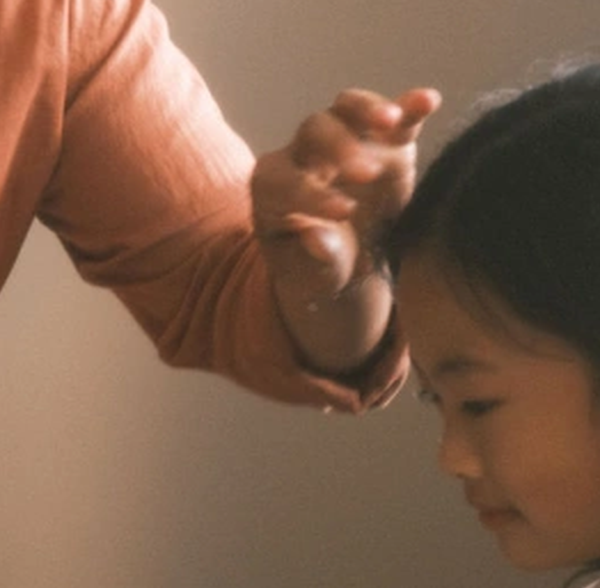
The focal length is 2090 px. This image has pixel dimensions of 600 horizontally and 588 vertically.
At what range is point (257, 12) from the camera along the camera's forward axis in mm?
2409

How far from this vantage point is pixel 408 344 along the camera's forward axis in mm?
1344

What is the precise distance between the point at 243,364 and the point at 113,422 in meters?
0.94

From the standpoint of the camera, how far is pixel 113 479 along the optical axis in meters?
2.44

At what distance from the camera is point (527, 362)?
124 cm

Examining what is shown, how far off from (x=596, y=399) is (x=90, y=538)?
1.30 m

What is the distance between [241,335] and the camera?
1.51 m

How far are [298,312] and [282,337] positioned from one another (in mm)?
38

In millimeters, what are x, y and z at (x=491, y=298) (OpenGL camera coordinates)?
(114, -2, -1259)

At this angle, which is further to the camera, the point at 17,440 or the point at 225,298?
the point at 17,440

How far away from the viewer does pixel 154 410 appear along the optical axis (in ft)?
8.00

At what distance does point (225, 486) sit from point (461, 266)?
1.22 meters

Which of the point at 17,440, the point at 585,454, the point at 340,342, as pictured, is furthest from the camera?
the point at 17,440

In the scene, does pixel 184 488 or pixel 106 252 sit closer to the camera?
pixel 106 252

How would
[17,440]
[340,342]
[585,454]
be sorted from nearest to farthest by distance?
[585,454], [340,342], [17,440]

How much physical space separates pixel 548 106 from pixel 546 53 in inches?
47.0

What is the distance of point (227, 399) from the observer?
2.44 m

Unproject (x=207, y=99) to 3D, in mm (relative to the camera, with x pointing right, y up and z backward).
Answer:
(-72, 151, -1613)

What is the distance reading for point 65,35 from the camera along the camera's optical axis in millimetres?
1539

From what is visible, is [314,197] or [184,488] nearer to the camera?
[314,197]

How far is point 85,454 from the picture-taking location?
7.97 ft

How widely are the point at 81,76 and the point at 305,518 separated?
3.39 ft

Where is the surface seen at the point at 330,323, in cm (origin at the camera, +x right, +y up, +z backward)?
(2, -2, -143)
